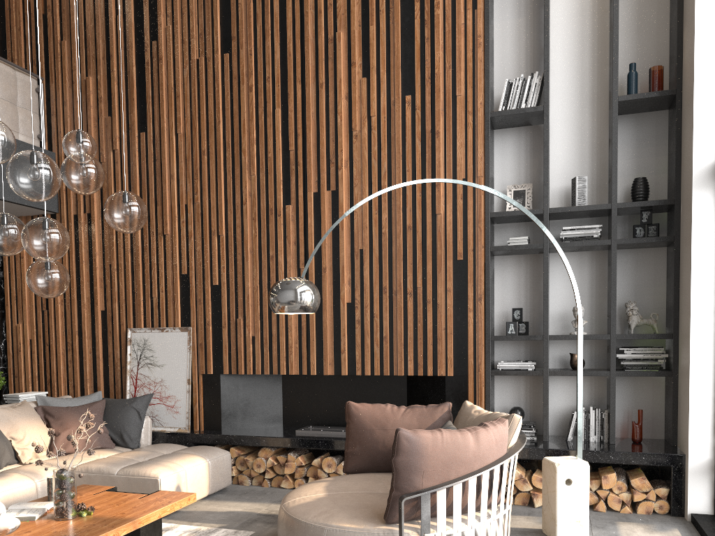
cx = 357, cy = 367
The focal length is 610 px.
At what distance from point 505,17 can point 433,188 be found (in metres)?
1.68

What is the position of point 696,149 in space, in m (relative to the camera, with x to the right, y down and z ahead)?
(2.33, -1.50, 4.20)

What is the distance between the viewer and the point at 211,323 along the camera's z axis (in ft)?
19.0

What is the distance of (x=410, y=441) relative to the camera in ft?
9.88

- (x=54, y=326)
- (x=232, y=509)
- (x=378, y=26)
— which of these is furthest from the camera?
(x=54, y=326)

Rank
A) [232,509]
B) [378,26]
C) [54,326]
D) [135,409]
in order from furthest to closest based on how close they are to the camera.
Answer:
1. [54,326]
2. [135,409]
3. [378,26]
4. [232,509]

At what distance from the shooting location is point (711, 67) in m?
4.15

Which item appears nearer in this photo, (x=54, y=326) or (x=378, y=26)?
(x=378, y=26)

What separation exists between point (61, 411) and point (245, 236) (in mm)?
2225

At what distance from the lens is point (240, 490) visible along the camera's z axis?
213 inches

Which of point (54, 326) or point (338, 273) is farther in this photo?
point (54, 326)

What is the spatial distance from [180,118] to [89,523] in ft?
13.1

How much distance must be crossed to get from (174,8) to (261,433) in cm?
404

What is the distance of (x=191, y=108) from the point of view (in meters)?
5.71

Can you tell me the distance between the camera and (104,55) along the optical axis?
5973 mm

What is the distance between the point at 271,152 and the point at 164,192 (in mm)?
1146

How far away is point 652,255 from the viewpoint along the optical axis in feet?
16.4

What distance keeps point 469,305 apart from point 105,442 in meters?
3.35

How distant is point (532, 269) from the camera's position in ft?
17.4

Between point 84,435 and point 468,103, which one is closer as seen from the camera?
point 468,103

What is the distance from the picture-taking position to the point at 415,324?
5.16 m

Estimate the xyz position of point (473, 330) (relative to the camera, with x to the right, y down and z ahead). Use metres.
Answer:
(0.95, -0.30, 5.01)

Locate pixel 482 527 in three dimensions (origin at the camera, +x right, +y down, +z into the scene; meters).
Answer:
(0.65, 0.84, 3.19)
